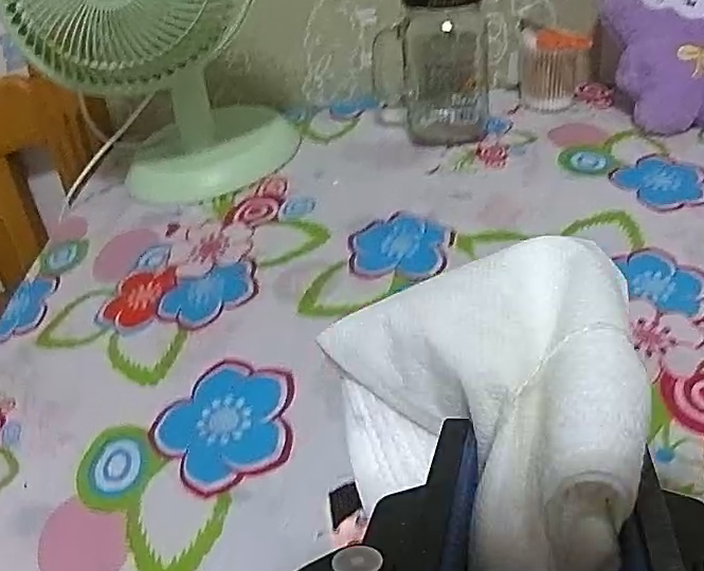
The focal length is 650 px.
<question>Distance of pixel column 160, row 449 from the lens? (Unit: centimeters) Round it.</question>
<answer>It's about 34 centimeters away.</answer>
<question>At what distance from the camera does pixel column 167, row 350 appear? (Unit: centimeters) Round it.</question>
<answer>Maybe 40 centimeters.</answer>
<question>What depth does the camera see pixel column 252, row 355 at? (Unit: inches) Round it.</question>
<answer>15 inches from the camera.</answer>
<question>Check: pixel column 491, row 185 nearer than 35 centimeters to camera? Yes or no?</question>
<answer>No</answer>
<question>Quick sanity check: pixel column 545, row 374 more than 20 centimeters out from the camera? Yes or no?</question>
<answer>No</answer>
